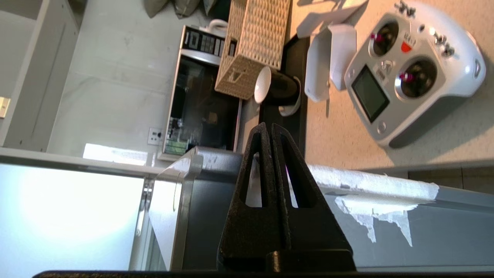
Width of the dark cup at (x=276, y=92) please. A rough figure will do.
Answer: 81 mm
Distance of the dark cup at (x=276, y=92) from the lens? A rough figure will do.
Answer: 605 mm
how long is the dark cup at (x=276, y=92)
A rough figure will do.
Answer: 114 mm
